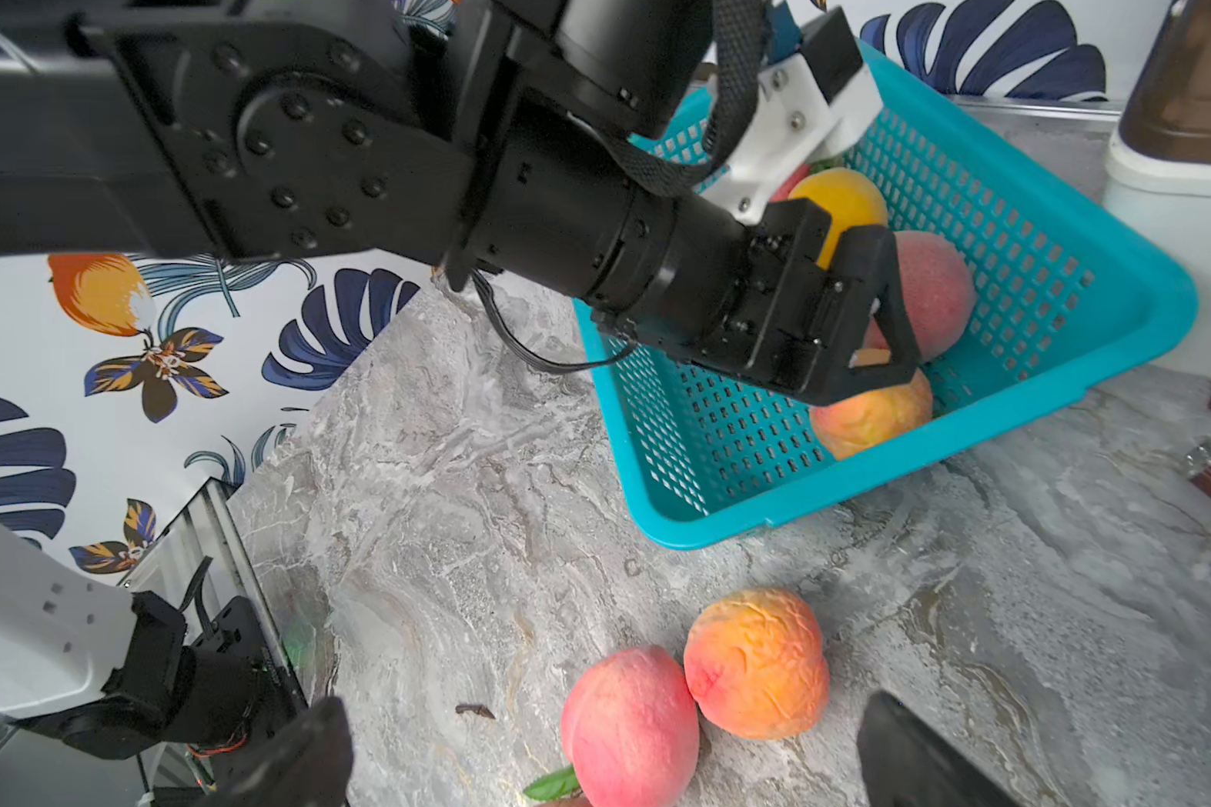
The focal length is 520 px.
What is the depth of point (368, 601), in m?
0.45
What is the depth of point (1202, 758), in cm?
22.3
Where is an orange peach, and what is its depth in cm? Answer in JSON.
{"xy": [871, 416], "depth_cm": 28.1}
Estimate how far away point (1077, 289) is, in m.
0.25
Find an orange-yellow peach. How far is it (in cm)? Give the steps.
Location: (753, 650)
Endpoints: (687, 680), (821, 652)
Apparent span = sqrt((821 - 687)^2 + (680 - 652)^2) = 137 px
Physical span: about 6.7 cm
Distance from the camera = focal length * physical span / apparent span = 520 * 6.7 / 137 = 25.4 cm
